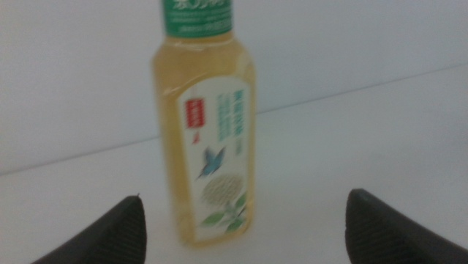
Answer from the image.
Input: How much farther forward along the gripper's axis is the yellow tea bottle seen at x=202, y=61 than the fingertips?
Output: 7.9 cm
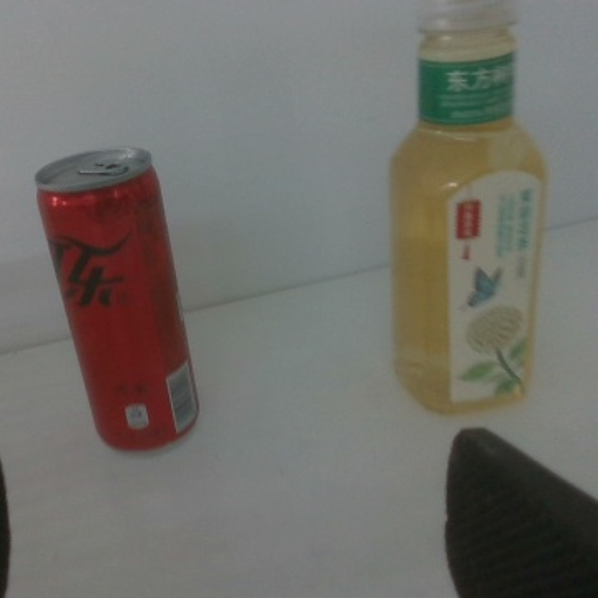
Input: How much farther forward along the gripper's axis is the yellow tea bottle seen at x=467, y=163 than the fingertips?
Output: 21.8 cm
